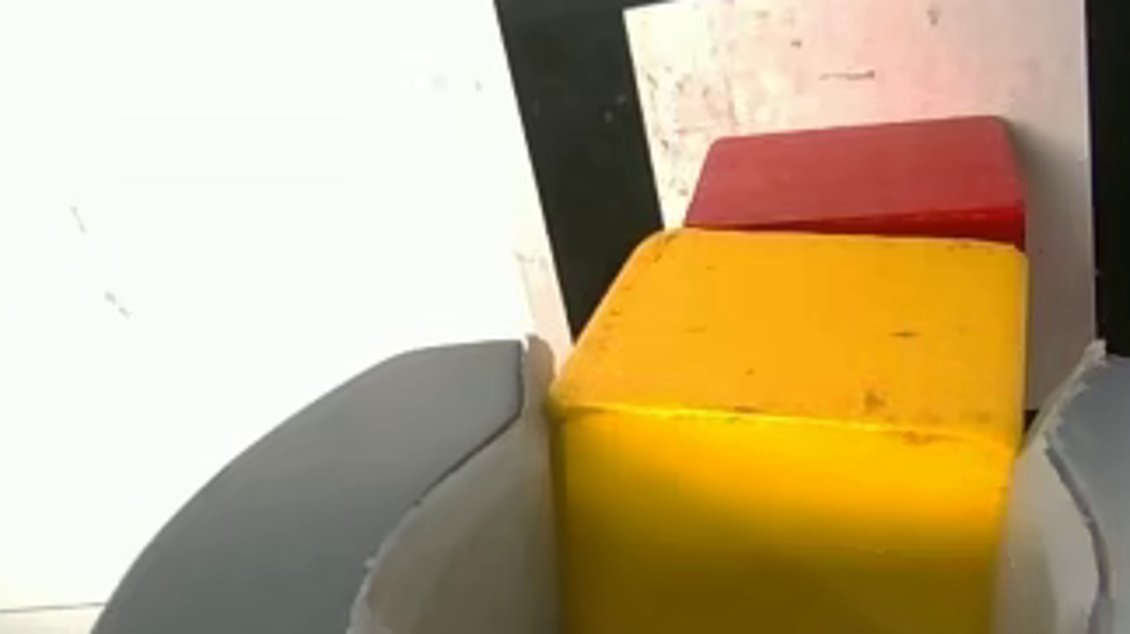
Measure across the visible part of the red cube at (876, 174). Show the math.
Actual size ≈ 4.3 cm
Edges: (704, 164), (1025, 183)
Size in the image = √((1025 − 704)² + (183 − 164)²) = 322 px
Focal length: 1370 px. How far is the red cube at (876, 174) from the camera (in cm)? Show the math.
Depth = focal length × actual size ÷ size in the image = 1370 × 4.3 ÷ 322 = 18.3 cm
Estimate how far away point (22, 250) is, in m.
0.231
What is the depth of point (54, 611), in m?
0.272
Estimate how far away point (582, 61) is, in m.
0.197
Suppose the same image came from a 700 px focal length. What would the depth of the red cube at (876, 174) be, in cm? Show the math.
Depth = focal length × actual size ÷ size in the image = 700 × 4.3 ÷ 322 = 9.3 cm
